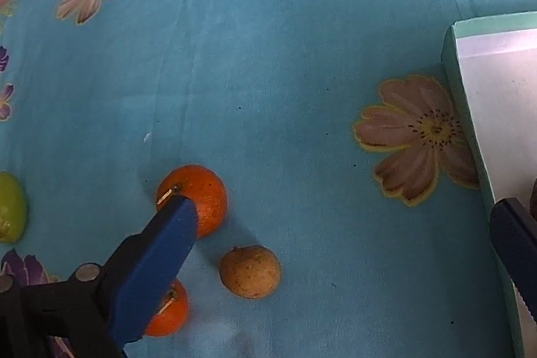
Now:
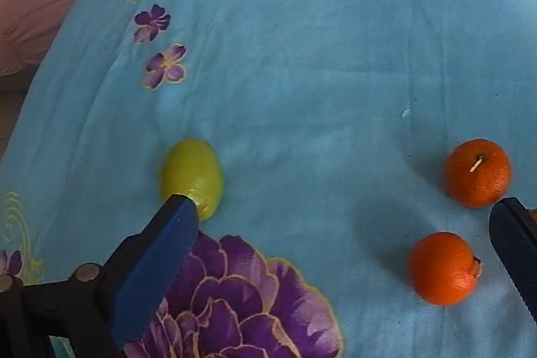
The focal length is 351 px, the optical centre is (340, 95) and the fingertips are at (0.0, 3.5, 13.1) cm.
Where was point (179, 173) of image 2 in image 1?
out of view
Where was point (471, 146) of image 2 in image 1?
[175, 174]
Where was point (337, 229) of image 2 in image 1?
[91, 251]
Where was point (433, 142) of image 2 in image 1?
[167, 166]
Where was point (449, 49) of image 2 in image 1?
[200, 62]
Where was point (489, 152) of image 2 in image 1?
[186, 182]
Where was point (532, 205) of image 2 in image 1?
[251, 241]
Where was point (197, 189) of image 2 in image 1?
[1, 216]
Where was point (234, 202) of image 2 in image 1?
[32, 225]
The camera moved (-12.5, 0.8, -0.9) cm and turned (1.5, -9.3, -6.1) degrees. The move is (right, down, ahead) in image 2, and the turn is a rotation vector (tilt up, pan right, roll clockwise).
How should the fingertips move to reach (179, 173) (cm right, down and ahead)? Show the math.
Same point in image 1: out of view, so can't triangulate
Depth ≈ 17.7 cm
Right of the camera ≈ -9.0 cm
Down from the camera ≈ 4.3 cm
Offset = (right, down, depth) − fingertips = (-9.0, 4.3, 17.7) − (0.0, 3.5, 13.1) = (-9.0, 0.8, 4.6) cm
Between the fingers? no
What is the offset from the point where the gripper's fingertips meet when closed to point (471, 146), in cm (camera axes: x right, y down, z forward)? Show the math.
Same point in image 1: (175, 174)
Lens distortion: too large to triangulate
Depth ≈ 17.1 cm
Right of the camera ≈ 6.7 cm
Down from the camera ≈ 2.6 cm
Offset = (right, down, depth) − fingertips = (6.7, 2.6, 17.1) − (0.0, 3.5, 13.1) = (6.7, -0.9, 4.0) cm
Between the fingers? no
